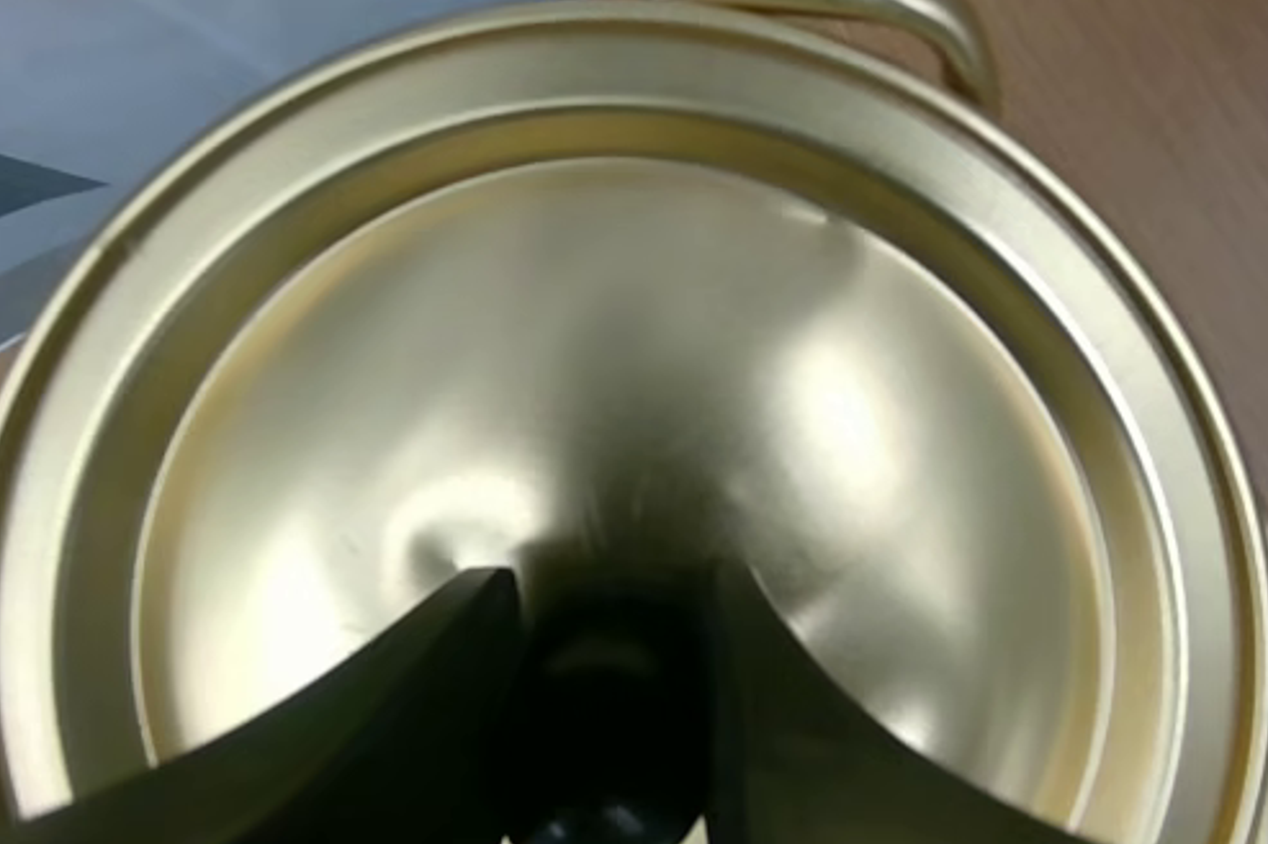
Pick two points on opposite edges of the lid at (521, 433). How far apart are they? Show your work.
Physical size ≈ 16.7 cm
Opposite edges: (12, 378), (1252, 512)
Size in pixels = √((1252 - 12)² + (512 - 378)²) = 1247 px
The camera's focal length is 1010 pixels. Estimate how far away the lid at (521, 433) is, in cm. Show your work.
Depth = focal length × physical size / size in pixels = 1010 × 16.7 / 1247 = 13.5 cm
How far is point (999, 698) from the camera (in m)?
0.142
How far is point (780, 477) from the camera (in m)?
0.146
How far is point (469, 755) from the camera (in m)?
0.100
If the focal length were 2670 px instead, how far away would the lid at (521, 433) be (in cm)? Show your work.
Depth = focal length × physical size / size in pixels = 2670 × 16.7 / 1247 = 35.8 cm
